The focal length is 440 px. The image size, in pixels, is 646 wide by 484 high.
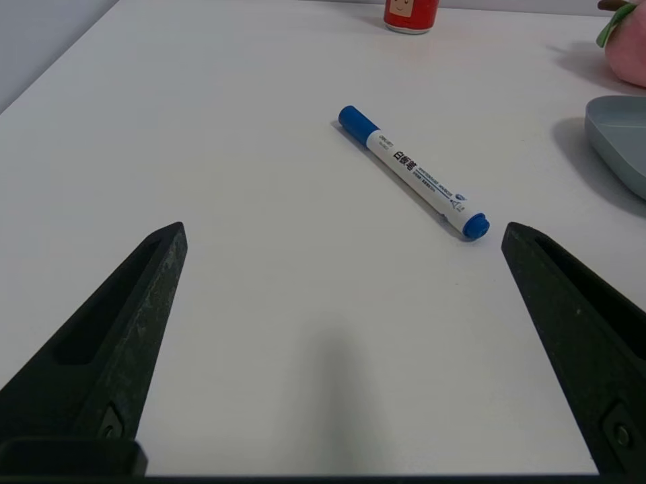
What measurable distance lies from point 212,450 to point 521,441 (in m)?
0.121

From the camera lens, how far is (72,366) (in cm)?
7.2

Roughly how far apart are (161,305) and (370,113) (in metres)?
0.291

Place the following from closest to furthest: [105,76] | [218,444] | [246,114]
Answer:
[218,444] → [246,114] → [105,76]

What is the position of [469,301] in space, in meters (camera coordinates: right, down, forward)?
(0.074, 0.030, 0.221)

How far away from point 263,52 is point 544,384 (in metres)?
0.385

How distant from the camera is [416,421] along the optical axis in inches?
6.89

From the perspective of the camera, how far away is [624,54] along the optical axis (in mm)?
402

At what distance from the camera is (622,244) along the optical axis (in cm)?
25.9

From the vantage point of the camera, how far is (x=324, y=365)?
0.626ft

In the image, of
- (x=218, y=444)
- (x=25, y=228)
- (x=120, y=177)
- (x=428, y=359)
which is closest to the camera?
(x=218, y=444)

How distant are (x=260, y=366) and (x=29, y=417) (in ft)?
0.429

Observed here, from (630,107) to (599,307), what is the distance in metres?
0.336

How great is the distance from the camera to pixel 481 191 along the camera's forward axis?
0.945ft

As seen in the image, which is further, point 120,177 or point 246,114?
point 246,114

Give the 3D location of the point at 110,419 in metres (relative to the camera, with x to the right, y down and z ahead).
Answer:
(-0.037, 0.031, 0.073)

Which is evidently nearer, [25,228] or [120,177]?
[25,228]

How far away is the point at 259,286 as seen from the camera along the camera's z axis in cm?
22.0

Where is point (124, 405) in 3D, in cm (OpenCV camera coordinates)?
(-3.7, 3.0, 7.8)

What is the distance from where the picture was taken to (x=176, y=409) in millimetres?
172

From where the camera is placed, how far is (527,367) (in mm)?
196

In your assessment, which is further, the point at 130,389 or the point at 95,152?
the point at 95,152

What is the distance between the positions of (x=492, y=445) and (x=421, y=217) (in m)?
0.134
